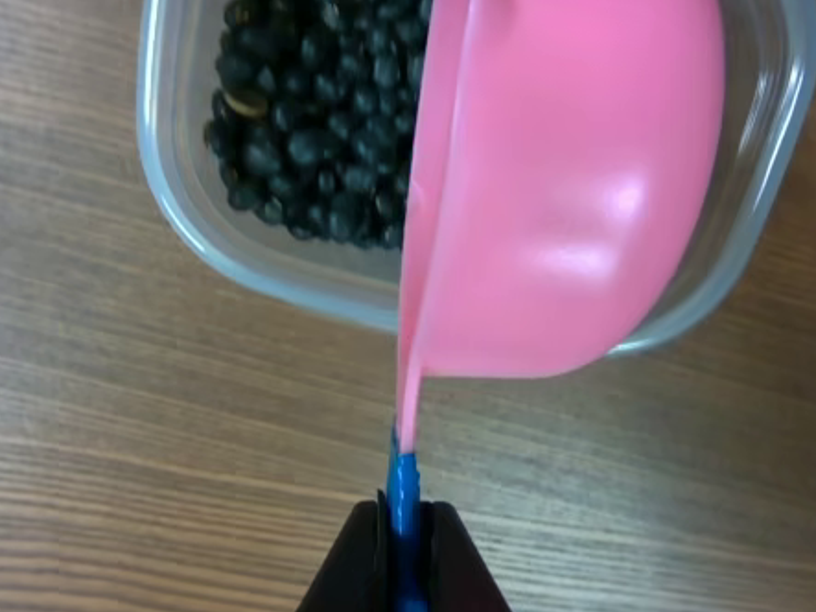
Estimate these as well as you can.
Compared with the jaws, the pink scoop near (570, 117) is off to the right.
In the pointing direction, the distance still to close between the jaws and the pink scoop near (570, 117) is 14 millimetres.
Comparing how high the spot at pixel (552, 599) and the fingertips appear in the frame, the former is lower.
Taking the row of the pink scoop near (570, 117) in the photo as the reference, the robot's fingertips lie below it.
